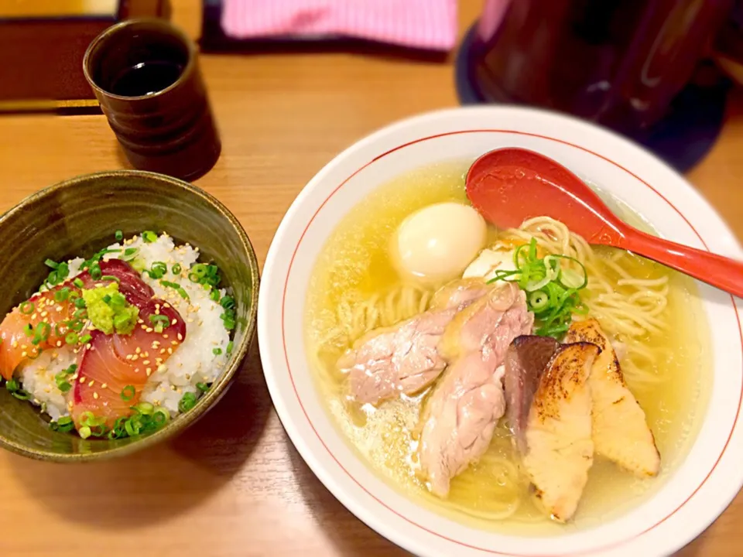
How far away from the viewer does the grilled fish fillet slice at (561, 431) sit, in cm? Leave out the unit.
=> 37.2
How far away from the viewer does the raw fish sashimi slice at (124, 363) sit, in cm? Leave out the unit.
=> 38.5
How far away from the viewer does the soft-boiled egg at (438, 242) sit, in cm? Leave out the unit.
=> 43.4
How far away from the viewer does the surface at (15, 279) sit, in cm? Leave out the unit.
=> 41.5
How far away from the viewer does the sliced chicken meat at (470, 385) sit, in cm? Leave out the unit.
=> 38.8
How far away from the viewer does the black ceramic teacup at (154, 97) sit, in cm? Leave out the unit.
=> 41.1
